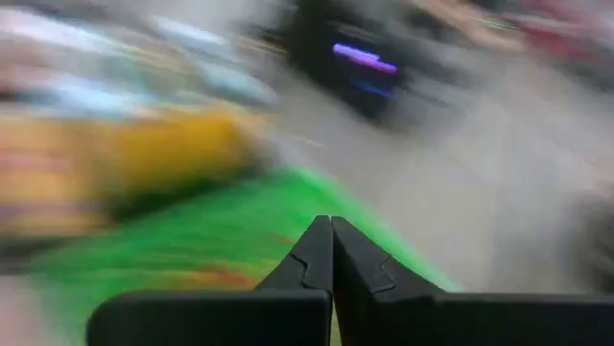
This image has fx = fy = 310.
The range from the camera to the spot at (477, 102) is 3.00 m.
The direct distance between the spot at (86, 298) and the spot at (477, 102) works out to 3.44 m.
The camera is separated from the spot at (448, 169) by 2.11 m.
